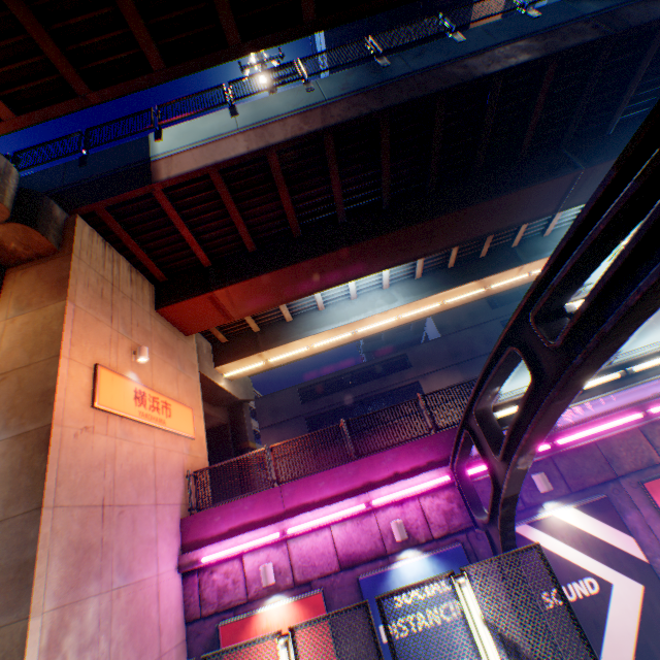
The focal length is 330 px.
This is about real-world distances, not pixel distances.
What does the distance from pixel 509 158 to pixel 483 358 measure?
2195 cm

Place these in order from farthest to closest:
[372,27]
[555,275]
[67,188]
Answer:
[372,27]
[67,188]
[555,275]

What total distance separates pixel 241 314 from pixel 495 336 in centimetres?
2689

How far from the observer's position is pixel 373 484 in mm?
8938

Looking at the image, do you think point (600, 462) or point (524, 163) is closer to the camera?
point (600, 462)

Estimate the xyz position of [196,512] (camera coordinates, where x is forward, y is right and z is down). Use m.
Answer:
(10.14, -4.10, 5.59)

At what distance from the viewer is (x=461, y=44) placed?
10.4 metres

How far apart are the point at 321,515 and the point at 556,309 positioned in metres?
7.87

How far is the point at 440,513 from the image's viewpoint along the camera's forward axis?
837 cm

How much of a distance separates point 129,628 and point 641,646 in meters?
10.4

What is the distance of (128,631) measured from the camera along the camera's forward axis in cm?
649

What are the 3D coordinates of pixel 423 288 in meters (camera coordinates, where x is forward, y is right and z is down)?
(16.89, 4.78, -2.14)

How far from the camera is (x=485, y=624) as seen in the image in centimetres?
432

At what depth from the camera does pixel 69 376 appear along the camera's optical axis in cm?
710

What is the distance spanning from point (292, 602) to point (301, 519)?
1.75 meters

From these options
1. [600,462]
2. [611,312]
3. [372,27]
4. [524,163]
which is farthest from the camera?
[372,27]

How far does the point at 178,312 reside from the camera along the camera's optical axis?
40.1 feet

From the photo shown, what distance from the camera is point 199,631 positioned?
316 inches

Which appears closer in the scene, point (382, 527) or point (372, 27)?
point (382, 527)

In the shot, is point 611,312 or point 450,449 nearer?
point 611,312

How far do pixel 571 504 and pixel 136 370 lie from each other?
1191 centimetres

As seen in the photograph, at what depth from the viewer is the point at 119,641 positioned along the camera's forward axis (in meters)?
6.22

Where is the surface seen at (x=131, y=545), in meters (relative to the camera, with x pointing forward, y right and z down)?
(7.26, -4.37, 4.73)
